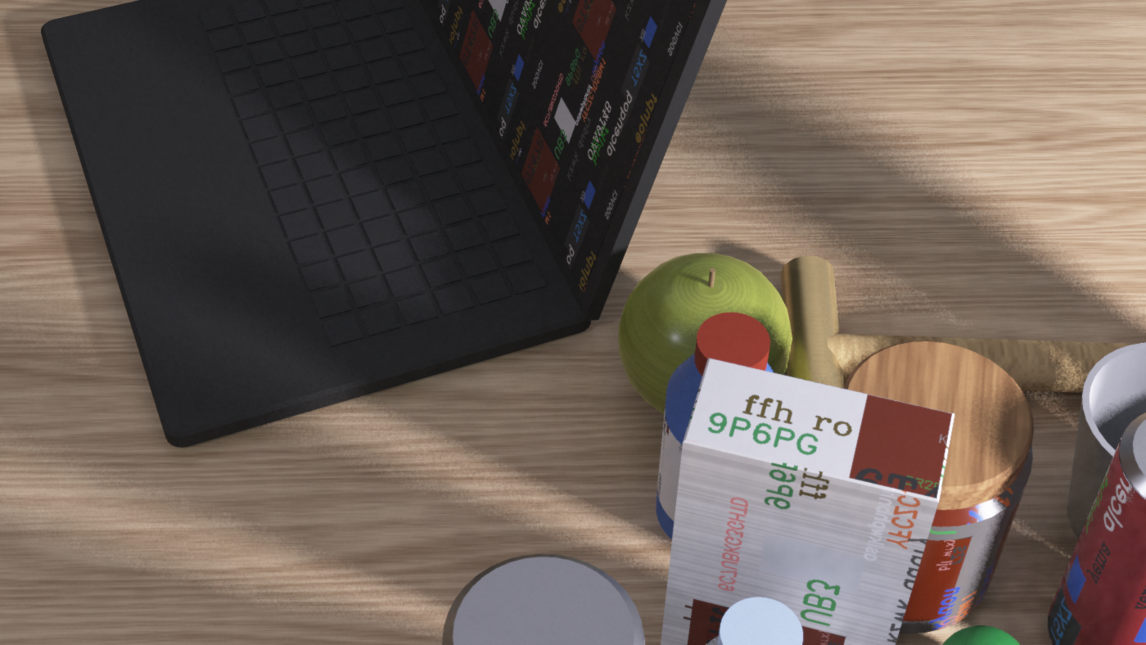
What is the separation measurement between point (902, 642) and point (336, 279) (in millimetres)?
326

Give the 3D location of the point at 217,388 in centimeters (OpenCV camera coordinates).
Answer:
(-16.8, 3.1, 84.9)

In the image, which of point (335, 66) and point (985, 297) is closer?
point (985, 297)

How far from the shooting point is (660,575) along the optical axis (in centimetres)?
80.1

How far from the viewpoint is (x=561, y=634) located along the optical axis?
654 mm

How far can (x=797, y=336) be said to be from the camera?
0.862 meters

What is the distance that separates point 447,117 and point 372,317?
14.7cm

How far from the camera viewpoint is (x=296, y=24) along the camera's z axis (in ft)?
3.340

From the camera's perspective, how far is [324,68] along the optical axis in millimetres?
995

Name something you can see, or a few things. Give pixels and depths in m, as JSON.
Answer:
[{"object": "laptop", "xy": [363, 182], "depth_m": 0.938}]

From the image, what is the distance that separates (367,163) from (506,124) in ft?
0.249

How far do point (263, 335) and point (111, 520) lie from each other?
11.7 centimetres

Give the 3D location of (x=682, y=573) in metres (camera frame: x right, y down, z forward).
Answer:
(0.042, 0.097, 0.695)

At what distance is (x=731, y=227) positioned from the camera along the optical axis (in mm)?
940

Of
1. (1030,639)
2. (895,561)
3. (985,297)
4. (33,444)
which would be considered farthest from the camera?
(985,297)

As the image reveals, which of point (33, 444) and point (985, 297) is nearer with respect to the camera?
point (33, 444)

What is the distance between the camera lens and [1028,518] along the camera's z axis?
82.4 cm

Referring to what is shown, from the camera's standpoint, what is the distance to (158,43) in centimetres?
100.7
